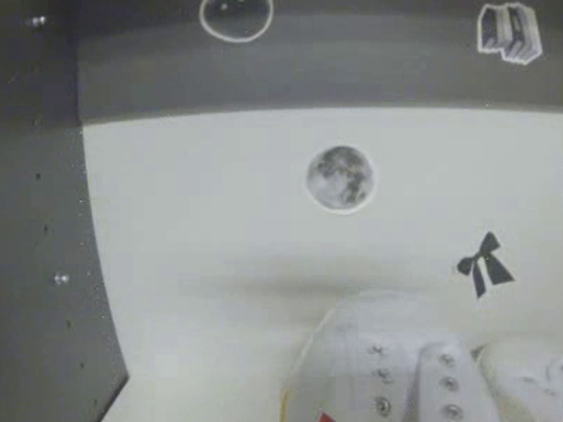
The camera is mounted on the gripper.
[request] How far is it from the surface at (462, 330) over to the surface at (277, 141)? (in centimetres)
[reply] 20.2
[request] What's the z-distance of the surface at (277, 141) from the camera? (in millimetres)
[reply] 267
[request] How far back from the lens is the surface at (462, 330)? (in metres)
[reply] 0.301
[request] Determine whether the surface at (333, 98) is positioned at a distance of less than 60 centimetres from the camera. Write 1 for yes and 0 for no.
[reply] 1
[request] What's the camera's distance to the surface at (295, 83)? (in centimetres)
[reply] 25.8
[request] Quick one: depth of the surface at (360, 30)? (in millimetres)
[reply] 248
